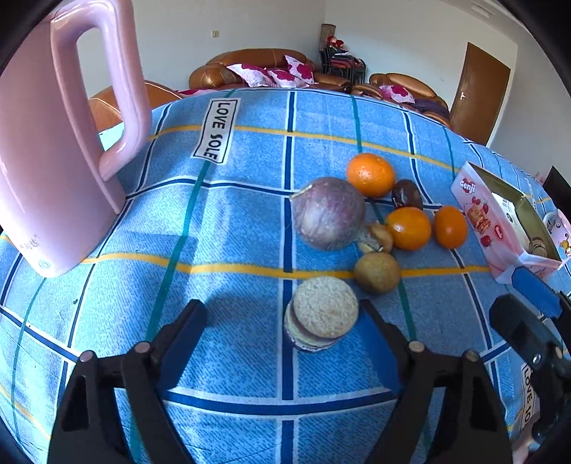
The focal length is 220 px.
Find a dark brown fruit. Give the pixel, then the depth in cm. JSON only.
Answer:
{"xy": [407, 194], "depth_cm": 16.0}

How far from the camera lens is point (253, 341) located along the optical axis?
10.7cm

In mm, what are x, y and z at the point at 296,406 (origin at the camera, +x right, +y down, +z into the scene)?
(8, 80, 86)

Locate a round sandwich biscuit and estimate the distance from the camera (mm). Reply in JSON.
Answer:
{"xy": [323, 313], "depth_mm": 93}

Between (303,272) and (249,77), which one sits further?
(249,77)

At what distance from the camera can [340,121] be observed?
218mm

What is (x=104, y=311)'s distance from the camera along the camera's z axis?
0.333 feet

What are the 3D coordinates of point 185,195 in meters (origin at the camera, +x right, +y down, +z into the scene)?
(-0.076, -0.039, 0.163)

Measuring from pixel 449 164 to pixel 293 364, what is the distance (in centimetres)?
31.6

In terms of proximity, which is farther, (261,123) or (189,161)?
(261,123)

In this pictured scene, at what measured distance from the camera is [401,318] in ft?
0.387

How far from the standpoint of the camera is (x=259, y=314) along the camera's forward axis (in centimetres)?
11.7

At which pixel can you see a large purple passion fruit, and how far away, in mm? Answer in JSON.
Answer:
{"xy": [326, 218], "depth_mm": 117}

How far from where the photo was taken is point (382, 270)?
0.118m

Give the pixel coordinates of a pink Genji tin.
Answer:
[475,214]

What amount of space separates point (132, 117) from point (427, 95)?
3939 millimetres

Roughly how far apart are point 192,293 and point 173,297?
1.2 cm

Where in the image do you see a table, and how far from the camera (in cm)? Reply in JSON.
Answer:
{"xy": [229, 221], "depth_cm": 15.2}

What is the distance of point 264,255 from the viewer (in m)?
0.140

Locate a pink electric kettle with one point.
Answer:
[53, 171]

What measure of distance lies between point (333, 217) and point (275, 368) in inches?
3.38

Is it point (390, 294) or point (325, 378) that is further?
point (390, 294)

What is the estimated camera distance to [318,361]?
0.104 meters
